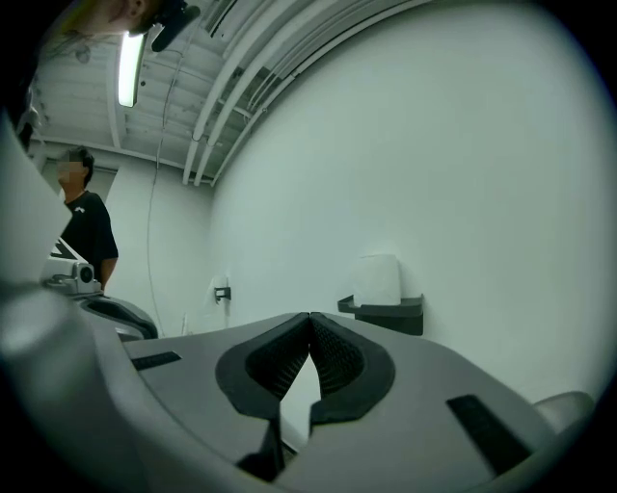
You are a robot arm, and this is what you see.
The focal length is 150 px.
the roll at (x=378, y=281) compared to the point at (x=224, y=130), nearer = roll at (x=378, y=281)
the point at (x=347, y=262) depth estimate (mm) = 405
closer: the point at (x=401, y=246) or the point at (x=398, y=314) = point at (x=398, y=314)
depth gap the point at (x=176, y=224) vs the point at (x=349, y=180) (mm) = 1141
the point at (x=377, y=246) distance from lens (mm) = 353
